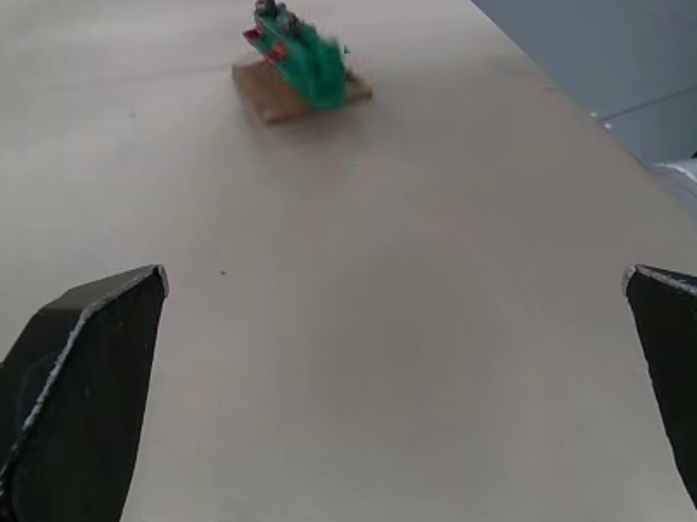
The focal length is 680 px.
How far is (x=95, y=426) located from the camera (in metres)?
0.07

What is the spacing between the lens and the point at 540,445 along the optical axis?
0.12 m

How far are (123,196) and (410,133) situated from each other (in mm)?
73

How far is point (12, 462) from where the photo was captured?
5.9 cm

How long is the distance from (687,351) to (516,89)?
118 millimetres

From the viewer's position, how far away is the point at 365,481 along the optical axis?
11.4 cm

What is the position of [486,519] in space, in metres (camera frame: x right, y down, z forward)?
(0.022, 0.041, 0.110)

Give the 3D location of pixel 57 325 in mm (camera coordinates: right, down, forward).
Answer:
(-32, 7, 73)

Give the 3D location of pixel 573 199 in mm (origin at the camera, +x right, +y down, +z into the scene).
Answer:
(52, -14, 158)

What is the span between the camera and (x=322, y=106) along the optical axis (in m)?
0.17

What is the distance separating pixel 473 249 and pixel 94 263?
0.08 meters

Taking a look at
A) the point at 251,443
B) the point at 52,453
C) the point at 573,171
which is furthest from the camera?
the point at 573,171

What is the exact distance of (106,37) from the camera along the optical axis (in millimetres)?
210

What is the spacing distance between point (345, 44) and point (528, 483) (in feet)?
0.46

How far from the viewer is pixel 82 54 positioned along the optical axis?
0.20m

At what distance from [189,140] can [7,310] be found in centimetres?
6.2

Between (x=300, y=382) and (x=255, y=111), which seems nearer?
(x=300, y=382)

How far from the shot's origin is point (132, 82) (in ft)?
0.64

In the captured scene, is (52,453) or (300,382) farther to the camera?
(300,382)

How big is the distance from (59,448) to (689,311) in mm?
74

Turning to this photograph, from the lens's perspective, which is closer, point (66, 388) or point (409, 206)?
point (66, 388)

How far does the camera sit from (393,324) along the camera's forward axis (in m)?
0.14

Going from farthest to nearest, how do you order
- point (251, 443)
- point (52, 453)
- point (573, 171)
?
point (573, 171) > point (251, 443) > point (52, 453)
